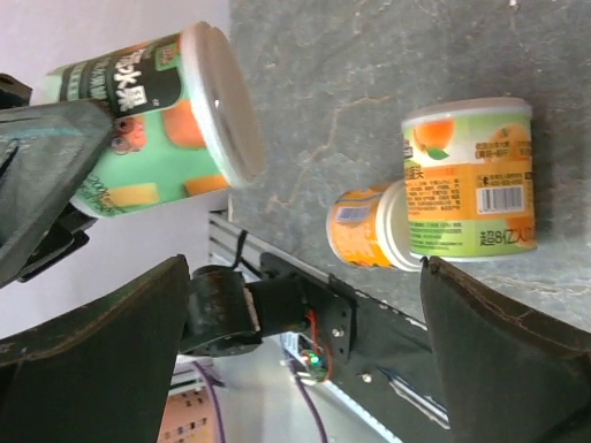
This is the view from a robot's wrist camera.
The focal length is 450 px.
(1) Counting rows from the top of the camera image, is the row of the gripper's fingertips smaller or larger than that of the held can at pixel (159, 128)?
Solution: Larger
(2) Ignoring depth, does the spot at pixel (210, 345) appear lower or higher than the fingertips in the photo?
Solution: Lower
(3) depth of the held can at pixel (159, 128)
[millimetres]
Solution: 157
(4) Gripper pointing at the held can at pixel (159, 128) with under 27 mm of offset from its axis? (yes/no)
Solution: No
